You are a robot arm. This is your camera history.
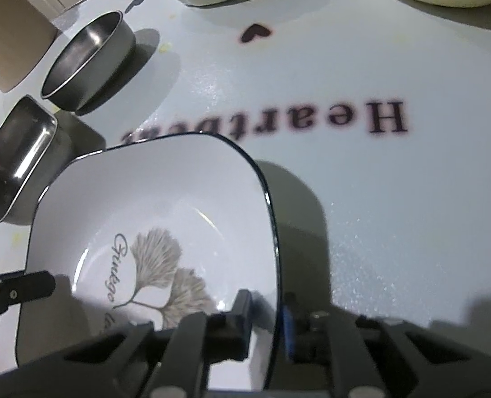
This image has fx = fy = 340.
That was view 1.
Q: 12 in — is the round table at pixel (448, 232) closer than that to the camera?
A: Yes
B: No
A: A
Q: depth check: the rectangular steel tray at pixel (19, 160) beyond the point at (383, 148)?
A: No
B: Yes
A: B
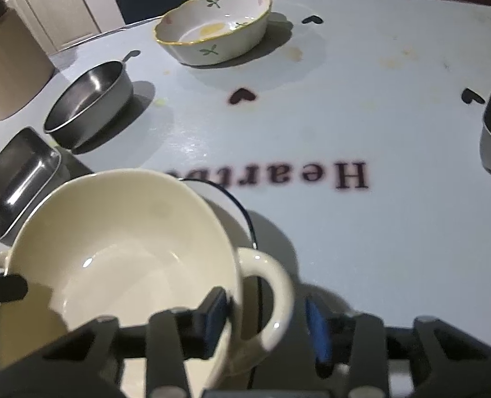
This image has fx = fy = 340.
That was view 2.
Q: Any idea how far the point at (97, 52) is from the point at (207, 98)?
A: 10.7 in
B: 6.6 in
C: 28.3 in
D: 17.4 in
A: A
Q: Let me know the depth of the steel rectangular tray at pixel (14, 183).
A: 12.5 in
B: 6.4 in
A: A
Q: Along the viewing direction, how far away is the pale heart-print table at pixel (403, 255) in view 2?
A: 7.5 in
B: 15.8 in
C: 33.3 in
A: A
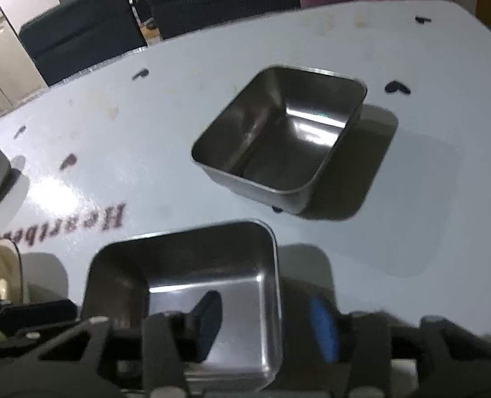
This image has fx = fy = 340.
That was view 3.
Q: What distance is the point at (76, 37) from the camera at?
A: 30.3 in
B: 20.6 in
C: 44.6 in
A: A
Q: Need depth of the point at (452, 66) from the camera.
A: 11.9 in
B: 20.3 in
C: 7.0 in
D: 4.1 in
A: A
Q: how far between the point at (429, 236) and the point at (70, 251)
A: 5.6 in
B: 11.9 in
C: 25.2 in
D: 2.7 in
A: B
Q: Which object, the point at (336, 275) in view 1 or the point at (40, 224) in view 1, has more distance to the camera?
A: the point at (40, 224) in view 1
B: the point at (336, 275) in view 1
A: A
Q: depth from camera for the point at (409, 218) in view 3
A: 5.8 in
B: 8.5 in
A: B
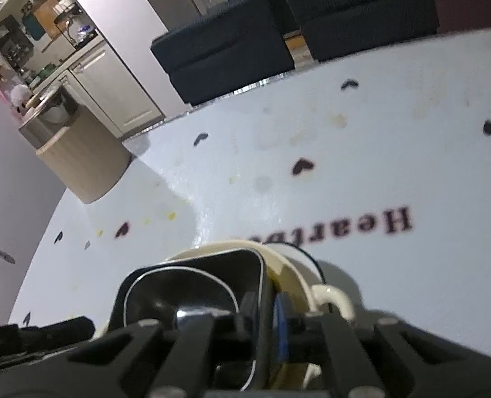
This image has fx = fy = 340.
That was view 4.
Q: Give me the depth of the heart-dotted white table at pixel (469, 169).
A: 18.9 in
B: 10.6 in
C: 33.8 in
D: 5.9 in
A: B
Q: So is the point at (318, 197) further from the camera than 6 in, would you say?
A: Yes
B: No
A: A
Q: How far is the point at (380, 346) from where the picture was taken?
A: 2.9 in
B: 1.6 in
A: A
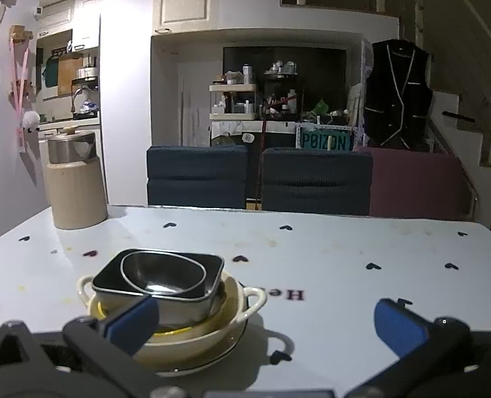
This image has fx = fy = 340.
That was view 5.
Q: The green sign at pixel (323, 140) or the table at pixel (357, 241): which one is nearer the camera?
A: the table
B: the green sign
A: A
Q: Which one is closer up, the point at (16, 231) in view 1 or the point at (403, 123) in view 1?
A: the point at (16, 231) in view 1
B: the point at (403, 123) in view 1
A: B
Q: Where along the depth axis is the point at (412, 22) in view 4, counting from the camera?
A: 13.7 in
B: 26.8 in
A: B
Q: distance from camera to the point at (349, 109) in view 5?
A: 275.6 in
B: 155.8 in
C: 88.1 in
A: C
